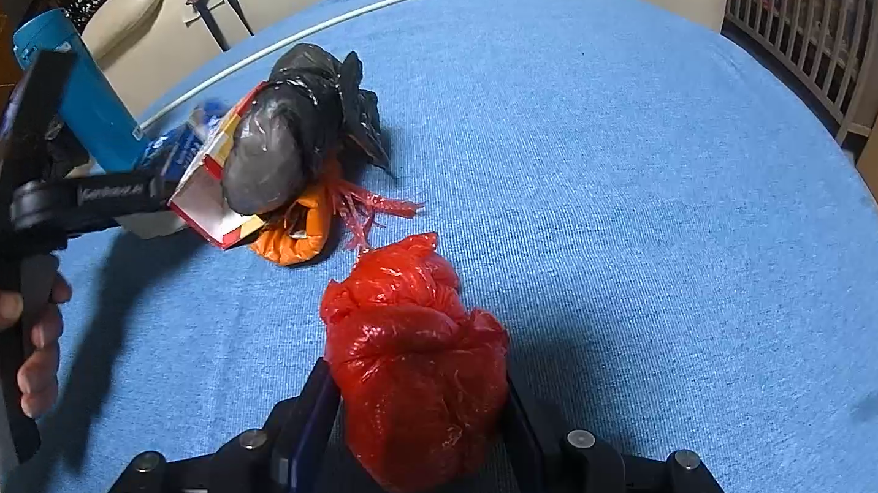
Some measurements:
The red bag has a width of fifty-one millimetres.
